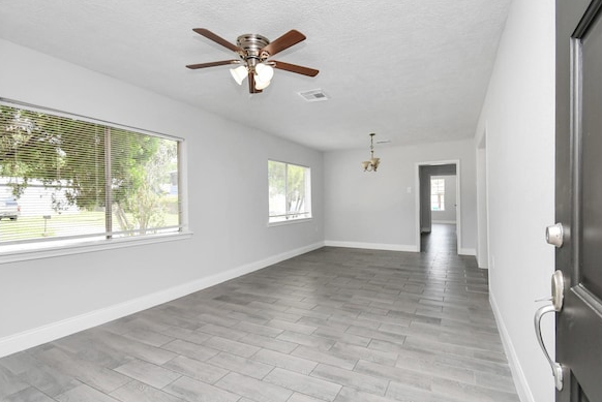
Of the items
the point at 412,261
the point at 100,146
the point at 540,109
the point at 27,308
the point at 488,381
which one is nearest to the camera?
the point at 540,109

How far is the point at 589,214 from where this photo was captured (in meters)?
0.62

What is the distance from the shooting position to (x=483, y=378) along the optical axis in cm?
207

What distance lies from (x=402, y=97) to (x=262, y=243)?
334 cm

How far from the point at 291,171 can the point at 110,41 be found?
14.8 feet

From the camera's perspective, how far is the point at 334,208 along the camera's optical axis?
7.97 m

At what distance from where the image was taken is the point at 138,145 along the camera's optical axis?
365 cm

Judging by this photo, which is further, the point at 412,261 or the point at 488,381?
the point at 412,261

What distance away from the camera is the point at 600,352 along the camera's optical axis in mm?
548

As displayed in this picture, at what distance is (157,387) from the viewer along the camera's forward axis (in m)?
2.07

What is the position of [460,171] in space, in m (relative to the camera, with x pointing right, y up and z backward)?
(3.42, 0.64, -6.51)

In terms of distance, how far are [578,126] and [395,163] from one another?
6.77 meters

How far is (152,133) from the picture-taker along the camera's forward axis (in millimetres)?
3748

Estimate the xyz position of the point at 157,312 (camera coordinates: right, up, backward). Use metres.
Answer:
(-1.56, -1.22, -3.43)

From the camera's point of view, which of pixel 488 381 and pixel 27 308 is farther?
pixel 27 308

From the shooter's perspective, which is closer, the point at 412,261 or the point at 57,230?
the point at 57,230

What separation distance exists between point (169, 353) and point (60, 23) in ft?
8.65

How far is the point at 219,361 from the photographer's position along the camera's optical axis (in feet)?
7.81

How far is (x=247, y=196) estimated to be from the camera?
5.22 metres

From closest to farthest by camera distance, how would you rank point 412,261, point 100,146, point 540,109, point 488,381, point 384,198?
point 540,109, point 488,381, point 100,146, point 412,261, point 384,198

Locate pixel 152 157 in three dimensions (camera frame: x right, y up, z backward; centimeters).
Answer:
(-180, 53, -381)

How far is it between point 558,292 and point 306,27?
2258 millimetres

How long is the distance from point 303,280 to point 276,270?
83 cm
